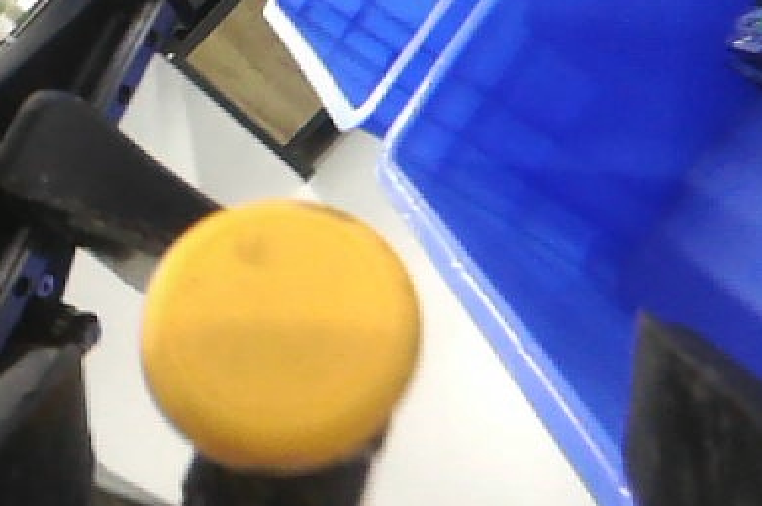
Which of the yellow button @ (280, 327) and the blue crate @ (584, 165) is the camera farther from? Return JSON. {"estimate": "blue crate"}
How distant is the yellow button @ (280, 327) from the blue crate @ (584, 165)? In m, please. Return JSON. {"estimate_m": 0.432}
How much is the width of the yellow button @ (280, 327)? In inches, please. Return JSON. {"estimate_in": 1.5}
